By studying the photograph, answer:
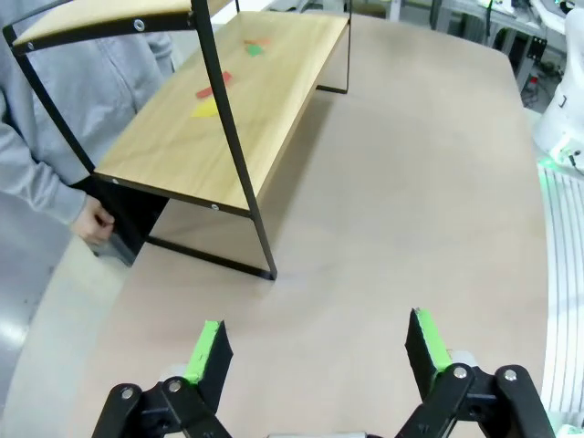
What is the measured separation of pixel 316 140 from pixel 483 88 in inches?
16.86

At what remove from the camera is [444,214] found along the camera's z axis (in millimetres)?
455

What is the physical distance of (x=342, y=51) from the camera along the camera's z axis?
69.1 cm

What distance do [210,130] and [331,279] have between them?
23.3 cm

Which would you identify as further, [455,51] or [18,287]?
[18,287]

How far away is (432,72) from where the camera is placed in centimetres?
64.4

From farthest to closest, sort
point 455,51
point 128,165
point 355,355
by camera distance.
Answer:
point 455,51 > point 355,355 > point 128,165

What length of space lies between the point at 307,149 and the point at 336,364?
335 mm

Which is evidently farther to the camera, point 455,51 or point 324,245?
point 455,51

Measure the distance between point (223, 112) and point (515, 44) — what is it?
2191 mm

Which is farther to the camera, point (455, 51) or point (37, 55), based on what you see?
point (455, 51)

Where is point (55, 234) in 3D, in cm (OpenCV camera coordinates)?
(-129.8, 5.4, 148.8)

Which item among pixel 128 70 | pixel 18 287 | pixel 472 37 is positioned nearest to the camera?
pixel 128 70

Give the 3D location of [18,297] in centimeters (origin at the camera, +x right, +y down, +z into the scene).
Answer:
(-147.5, 39.2, 131.5)

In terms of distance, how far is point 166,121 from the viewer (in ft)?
1.164

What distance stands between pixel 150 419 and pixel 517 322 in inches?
17.74

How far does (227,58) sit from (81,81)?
26.0cm

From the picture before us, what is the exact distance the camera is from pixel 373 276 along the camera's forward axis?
16.28 inches

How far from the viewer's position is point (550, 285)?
51.9 centimetres

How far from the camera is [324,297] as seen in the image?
0.403 meters

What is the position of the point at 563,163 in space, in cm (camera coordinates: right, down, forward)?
(70.9, -15.8, 64.8)

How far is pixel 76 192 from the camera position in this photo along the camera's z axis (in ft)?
1.792

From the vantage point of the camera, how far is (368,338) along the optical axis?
373 millimetres
